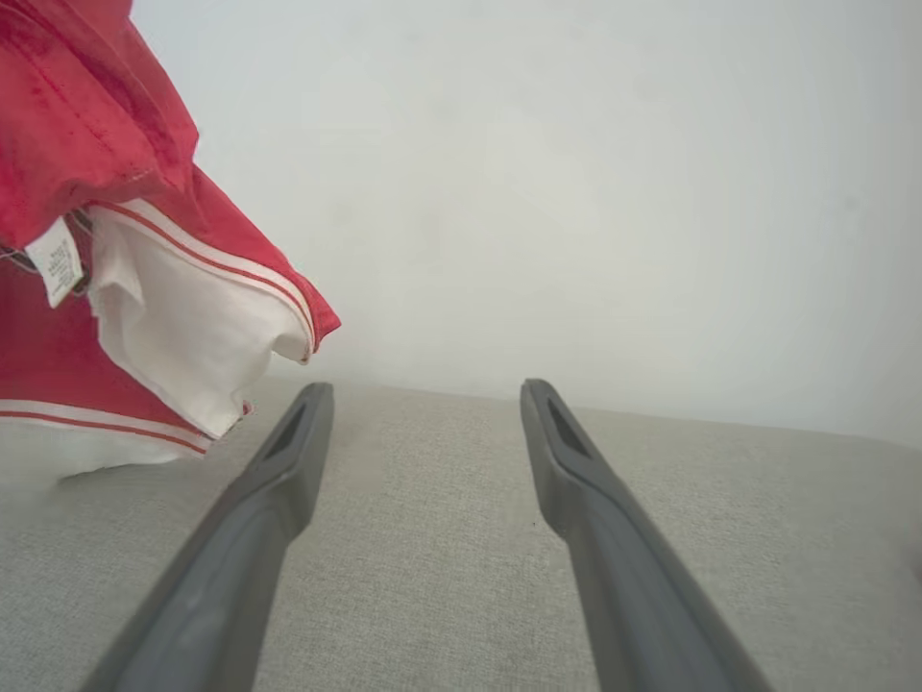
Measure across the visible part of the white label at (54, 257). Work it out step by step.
Physical size ≈ 2.6 cm
Edge pixels: (43, 234), (70, 290)
Size in pixels = sqrt((70 - 43)^2 + (290 - 234)^2) = 62 px
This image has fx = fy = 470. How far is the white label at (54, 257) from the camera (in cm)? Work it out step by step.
Distance from the camera = focal length * physical size / size in pixels = 470 * 2.6 / 62 = 19.7 cm
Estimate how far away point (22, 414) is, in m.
0.296
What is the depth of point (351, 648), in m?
0.247
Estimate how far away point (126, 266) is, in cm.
22.5
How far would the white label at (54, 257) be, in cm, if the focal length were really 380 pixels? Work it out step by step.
Distance from the camera = focal length * physical size / size in pixels = 380 * 2.6 / 62 = 15.9 cm
